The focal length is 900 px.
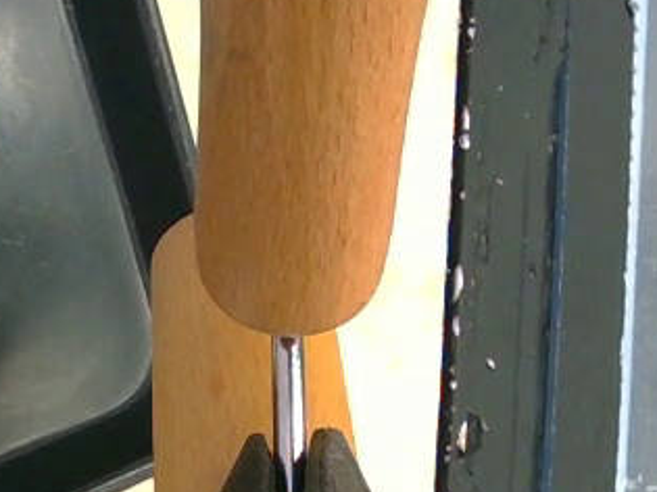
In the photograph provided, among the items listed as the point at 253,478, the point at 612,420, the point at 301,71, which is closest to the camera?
the point at 301,71

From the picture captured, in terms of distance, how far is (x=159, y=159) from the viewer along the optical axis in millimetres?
270

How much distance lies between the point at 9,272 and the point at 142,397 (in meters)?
0.056

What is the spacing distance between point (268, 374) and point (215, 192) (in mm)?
50

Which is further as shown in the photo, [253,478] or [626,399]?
[626,399]

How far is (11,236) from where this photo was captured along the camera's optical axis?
254 mm

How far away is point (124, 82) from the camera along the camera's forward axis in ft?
0.881

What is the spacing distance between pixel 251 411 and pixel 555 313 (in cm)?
27.9

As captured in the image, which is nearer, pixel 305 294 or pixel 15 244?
pixel 305 294

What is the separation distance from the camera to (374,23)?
0.102 meters

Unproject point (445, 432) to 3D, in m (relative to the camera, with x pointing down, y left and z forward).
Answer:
(0.077, -0.048, 0.367)

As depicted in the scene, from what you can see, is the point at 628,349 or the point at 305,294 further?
the point at 628,349

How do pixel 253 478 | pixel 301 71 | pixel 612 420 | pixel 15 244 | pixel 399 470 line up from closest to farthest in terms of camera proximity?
pixel 301 71, pixel 253 478, pixel 15 244, pixel 399 470, pixel 612 420

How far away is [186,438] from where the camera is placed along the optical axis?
16.6 cm

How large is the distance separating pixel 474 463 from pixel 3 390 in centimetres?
20.5

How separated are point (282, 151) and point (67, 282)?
6.81 inches

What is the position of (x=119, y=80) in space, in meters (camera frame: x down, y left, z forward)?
(-0.048, 0.062, 0.269)

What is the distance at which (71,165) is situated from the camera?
0.267 m

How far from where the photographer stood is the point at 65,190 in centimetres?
26.6

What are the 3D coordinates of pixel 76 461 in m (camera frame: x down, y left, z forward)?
(0.062, 0.072, 0.250)

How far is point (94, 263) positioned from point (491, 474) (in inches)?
7.92

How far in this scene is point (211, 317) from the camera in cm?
16.4

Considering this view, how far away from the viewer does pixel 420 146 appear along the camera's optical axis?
366 mm
